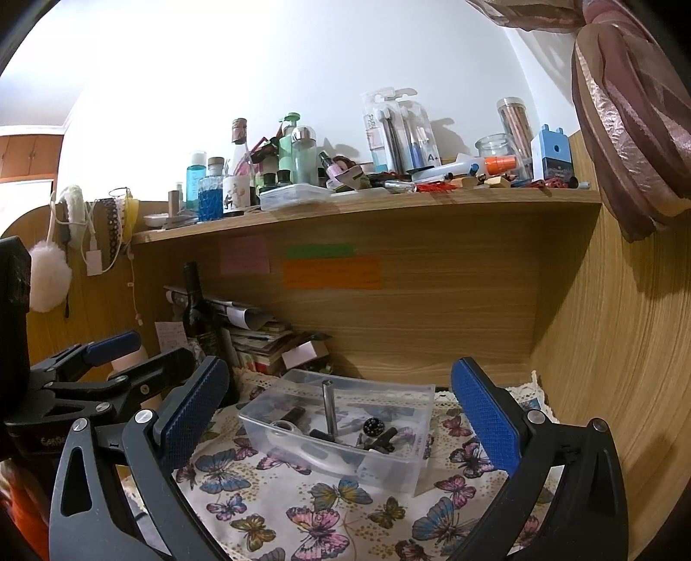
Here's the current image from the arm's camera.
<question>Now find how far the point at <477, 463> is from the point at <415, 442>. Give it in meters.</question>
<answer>0.10 m.</answer>
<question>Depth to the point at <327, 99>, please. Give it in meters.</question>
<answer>0.47 m.</answer>
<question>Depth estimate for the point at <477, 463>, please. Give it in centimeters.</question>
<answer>27 cm.</answer>
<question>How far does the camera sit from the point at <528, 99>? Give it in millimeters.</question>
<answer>337 mm.</answer>
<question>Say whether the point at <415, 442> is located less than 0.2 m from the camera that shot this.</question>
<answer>Nope.</answer>
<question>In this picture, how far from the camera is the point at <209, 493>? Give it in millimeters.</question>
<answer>242 mm.</answer>
